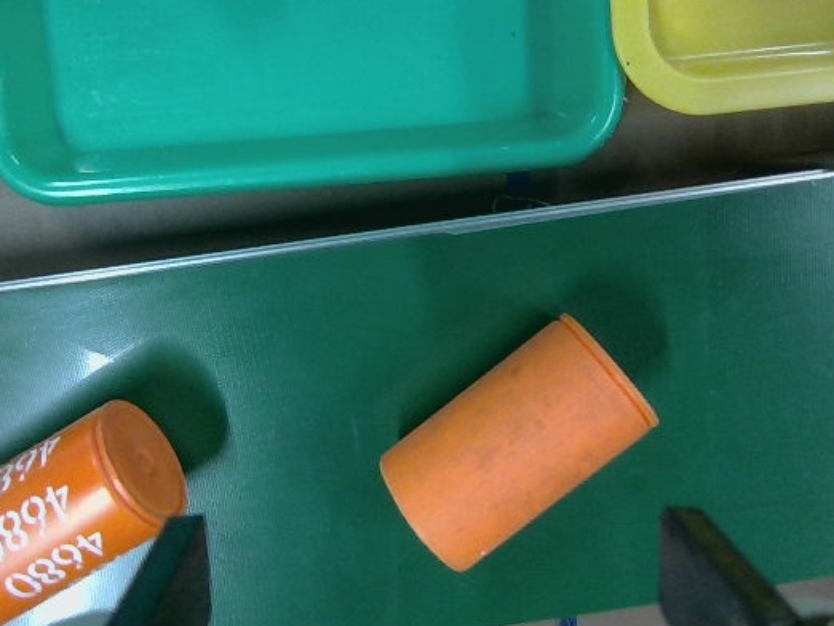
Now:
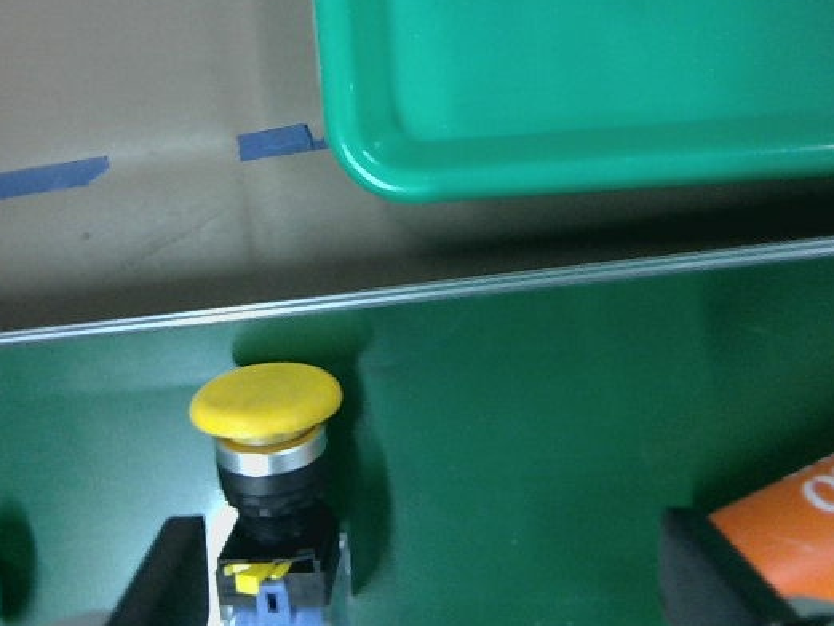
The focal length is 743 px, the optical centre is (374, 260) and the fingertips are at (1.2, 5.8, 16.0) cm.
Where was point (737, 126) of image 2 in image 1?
[334, 140]
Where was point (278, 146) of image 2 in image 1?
out of view
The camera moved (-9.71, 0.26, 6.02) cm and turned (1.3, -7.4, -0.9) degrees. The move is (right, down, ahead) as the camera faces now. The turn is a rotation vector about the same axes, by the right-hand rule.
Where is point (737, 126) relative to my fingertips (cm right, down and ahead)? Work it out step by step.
Match in image 1: (334, 140)
Lens distortion: small
Corrected for the turn = (334, 140) rotated by (-1.3, 7.4, 0.9) degrees = (432, 157)
Shift in x = 432 - 737 = -305 px
Pixels from centre = 432 - 374 = 58 px
Depth = (focal length * move right - pixels from centre * move ahead) / shift = (743 * (-9.71) - 58 * 6.02) / (-305) = (-7214.53 - 349.16) / (-305) = -7563.69 / (-305) = 24.8 cm
Right of the camera = (x - centre x) * depth / focal length = (737 - 374) * 24.8 / 743 = 12.1 cm
Down from the camera = (y - centre y) * depth / focal length = (126 - 260) * 24.8 / 743 = -4.5 cm
Offset = (right, down, depth) - fingertips = (12.1, -4.5, 24.8) - (1.2, 5.8, 16.0) = (10.9, -10.3, 8.8) cm
If I closed now, would that point be between the fingertips? no
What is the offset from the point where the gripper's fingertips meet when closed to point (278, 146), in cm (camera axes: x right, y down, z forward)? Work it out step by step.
Match in image 1: out of view, so can't triangulate
Depth ~ 27.3 cm
Right of the camera = (x - centre x) * depth / focal length = (278 - 374) * 27.3 / 743 = -3.5 cm
Down from the camera = (y - centre y) * depth / focal length = (146 - 260) * 27.3 / 743 = -4.2 cm
Offset = (right, down, depth) - fingertips = (-3.5, -4.2, 27.3) - (1.2, 5.8, 16.0) = (-4.7, -10.0, 11.3) cm
If I closed now, would that point be between the fingertips? no
